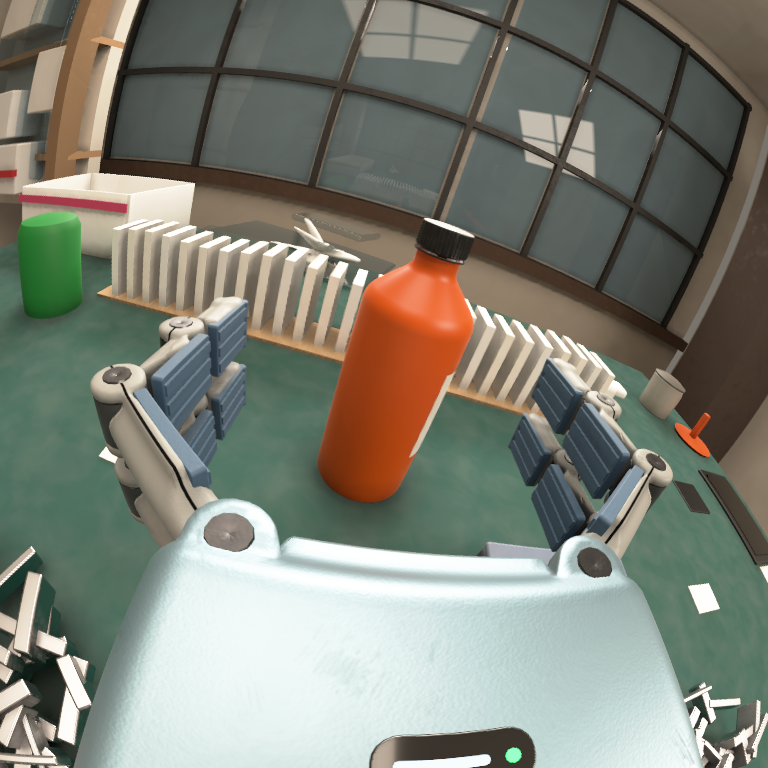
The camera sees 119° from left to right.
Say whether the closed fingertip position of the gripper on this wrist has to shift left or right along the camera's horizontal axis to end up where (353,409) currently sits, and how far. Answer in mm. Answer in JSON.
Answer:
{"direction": "left", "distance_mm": 29}

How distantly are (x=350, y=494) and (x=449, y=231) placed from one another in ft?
0.844

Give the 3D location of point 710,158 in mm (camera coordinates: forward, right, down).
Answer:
(1392, 2091, -1444)

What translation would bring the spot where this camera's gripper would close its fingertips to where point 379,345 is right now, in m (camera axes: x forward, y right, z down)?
(0.127, -0.007, -0.027)

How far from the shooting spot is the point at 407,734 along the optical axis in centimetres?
2.7

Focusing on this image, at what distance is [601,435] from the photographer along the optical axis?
0.330 ft

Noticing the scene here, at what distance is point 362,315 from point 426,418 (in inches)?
4.11

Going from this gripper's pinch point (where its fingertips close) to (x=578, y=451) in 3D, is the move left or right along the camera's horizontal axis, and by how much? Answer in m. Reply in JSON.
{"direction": "right", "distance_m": 0.062}

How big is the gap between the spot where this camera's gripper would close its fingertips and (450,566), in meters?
0.100

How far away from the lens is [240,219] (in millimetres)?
1895

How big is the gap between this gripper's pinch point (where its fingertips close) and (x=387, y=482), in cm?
22.6

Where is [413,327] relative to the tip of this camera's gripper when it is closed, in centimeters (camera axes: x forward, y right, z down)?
(11.2, 1.8, -3.8)

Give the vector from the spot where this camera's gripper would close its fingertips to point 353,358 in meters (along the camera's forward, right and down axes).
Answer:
(0.152, -0.028, -0.019)

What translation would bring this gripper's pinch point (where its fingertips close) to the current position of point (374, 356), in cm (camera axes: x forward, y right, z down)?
(13.3, -1.1, -1.9)

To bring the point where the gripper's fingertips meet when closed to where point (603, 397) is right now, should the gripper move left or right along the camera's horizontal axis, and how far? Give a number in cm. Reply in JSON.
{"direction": "right", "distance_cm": 7.5}

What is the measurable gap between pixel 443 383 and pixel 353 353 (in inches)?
3.04

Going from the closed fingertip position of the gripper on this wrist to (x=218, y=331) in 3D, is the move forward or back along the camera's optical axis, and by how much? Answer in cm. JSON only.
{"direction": "back", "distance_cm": 4.0}

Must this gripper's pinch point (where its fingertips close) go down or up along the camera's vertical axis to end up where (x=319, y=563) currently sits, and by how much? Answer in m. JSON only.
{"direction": "down", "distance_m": 0.028}

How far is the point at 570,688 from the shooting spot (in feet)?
0.106

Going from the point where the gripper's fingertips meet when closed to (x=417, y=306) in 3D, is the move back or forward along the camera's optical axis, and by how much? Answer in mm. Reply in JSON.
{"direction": "forward", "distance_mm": 112}
